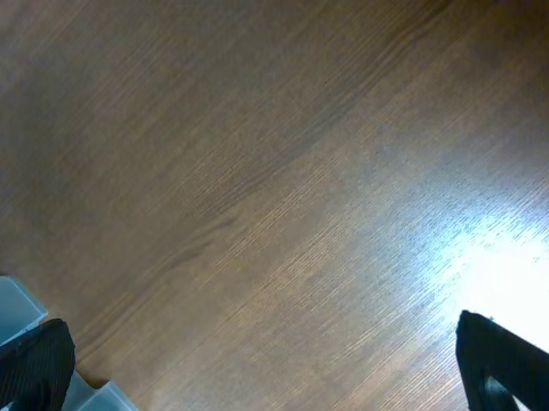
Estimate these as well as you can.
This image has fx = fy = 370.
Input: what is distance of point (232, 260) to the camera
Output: 39.4 centimeters
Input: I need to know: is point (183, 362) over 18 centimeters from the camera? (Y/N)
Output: Y
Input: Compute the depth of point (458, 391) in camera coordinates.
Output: 39.7 centimeters
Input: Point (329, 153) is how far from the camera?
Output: 38.8 centimeters
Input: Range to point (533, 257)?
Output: 39.0 centimeters
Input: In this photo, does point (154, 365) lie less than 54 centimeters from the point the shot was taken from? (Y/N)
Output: Y
